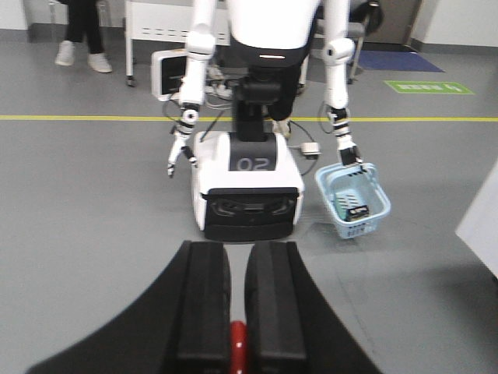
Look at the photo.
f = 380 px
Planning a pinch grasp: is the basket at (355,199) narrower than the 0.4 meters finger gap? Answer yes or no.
yes
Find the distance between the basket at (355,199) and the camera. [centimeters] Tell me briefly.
The range from the camera to the basket at (355,199) is 161.6 centimeters.
